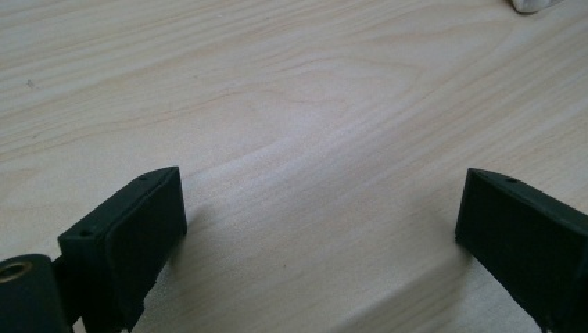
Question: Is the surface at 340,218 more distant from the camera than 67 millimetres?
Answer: Yes

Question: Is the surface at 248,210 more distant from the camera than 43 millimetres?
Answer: Yes

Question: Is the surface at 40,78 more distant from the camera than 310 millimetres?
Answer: No

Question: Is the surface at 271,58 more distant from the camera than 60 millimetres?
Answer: Yes

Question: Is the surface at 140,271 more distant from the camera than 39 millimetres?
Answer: Yes

